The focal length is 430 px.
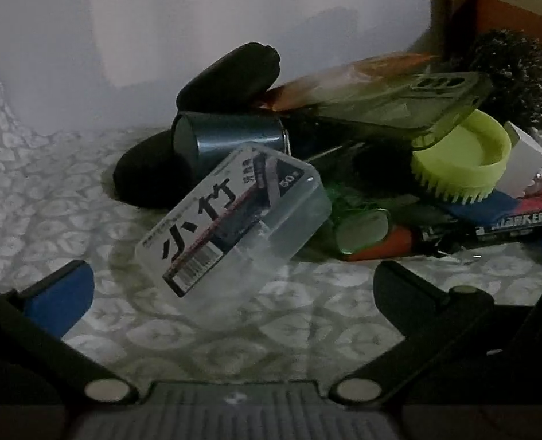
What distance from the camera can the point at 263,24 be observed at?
1.245ft

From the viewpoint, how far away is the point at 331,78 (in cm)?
25.6

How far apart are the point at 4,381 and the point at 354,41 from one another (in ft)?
1.365

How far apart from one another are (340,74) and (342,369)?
0.583 ft

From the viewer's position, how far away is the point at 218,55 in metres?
0.392

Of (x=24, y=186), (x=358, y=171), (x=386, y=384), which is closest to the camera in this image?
(x=386, y=384)

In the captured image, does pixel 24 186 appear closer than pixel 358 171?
No

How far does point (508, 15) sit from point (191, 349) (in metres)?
0.360

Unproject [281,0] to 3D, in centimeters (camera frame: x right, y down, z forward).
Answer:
(1.2, -20.6, 36.8)

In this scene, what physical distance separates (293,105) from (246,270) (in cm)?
11.5

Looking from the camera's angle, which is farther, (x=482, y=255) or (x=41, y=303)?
(x=482, y=255)

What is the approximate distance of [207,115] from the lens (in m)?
0.228

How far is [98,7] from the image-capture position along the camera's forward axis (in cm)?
35.0

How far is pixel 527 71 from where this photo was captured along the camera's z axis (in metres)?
0.233

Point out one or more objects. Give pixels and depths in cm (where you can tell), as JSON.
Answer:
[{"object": "clear plastic box", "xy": [232, 219]}, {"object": "lime-green brush", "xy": [461, 162], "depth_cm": 20.1}, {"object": "steel scourer", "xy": [514, 76], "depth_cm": 23.8}, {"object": "dark metal cylinder", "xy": [230, 140], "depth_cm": 22.2}, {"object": "black marker", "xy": [502, 222], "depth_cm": 20.9}]

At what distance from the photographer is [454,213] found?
20.8 centimetres

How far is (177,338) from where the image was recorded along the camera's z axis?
178mm

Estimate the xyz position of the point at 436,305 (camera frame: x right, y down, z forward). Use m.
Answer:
(0.042, 0.023, 0.103)
